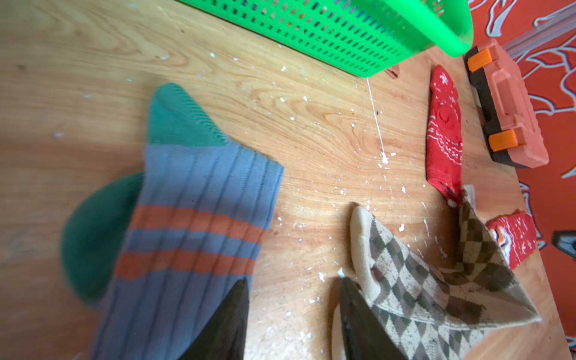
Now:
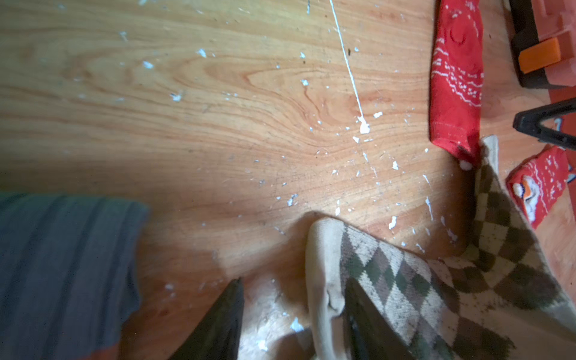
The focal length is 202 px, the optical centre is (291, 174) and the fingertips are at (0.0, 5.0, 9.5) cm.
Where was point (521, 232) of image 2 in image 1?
[489, 243]
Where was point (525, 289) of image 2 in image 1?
[492, 277]
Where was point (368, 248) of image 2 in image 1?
[387, 235]
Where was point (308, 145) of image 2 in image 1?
[353, 161]
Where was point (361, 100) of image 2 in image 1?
[383, 143]
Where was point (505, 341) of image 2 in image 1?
[479, 306]
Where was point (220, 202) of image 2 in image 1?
[307, 179]
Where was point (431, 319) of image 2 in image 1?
[430, 292]
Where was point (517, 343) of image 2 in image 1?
[487, 307]
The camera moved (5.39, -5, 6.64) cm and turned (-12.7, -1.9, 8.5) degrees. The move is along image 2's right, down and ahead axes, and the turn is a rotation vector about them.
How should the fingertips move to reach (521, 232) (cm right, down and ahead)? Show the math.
Same point in image 1: (489, 243)
Lens distortion: small
With the camera's turn undone = (489, 243) rotated by (12.7, 1.9, -8.5) degrees = (500, 168)
Shift in y = 168 - 232 = -64 px
Pixels from centre = 168 - 174 = -6 px
Depth = (focal length · move down - pixels from centre · move ahead) / shift = (202 · (-5) - (-6) · 6.64) / (-64) = (-1010 - (-39.84)) / (-64) = -970.16 / (-64) = 15.2 cm
Right of the camera ≈ 17.4 cm
Down from the camera ≈ 4.2 cm
Offset = (right, down, depth) - fingertips = (17.4, 4.2, 15.2) - (0.0, 5.0, 9.5) = (17.4, -0.8, 5.7) cm
If I closed now, would that point be between the fingertips? no
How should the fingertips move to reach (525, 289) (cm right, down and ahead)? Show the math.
Same point in image 1: (492, 277)
Lens distortion: small
With the camera's turn undone = (492, 277) rotated by (12.7, 1.9, -8.5) degrees = (501, 199)
Shift in y = 199 - 289 = -90 px
Pixels from centre = 199 - 174 = 25 px
Depth = (focal length · move down - pixels from centre · move ahead) / shift = (202 · (-5) - 25 · 6.64) / (-90) = (-1010 - 166) / (-90) = -1176 / (-90) = 13.1 cm
Right of the camera ≈ 15.2 cm
Down from the camera ≈ 7.1 cm
Offset = (right, down, depth) - fingertips = (15.2, 7.1, 13.1) - (0.0, 5.0, 9.5) = (15.2, 2.1, 3.6) cm
If I closed now, would that point be between the fingertips? no
